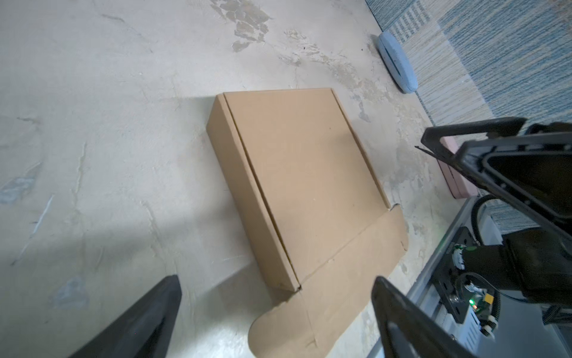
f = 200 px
- Should the hand be moved left or right to match up with the plain brown corrugated cardboard box seen at (x=326, y=234)?
A: left
B: right
- B: right
